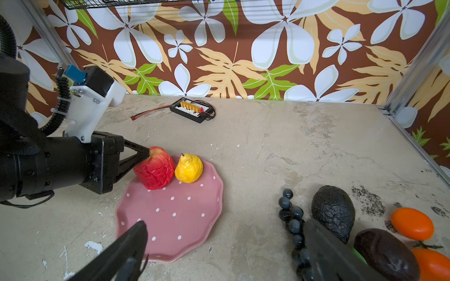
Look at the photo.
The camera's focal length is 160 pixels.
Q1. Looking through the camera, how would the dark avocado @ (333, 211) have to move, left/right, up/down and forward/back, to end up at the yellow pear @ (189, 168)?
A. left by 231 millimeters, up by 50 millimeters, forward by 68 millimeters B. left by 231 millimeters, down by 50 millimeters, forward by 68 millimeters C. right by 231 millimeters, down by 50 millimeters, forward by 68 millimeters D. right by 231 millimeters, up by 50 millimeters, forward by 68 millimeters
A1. A.

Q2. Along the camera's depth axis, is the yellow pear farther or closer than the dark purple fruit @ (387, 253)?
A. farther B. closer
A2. A.

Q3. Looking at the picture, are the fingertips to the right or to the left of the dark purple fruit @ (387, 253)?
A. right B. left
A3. B.

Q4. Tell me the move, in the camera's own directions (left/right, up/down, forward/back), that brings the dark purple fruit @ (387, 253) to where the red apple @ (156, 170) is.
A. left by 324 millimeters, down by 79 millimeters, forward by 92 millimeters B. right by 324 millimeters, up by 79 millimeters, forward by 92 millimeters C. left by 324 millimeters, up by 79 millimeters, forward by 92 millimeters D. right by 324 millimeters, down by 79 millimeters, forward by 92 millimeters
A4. C.

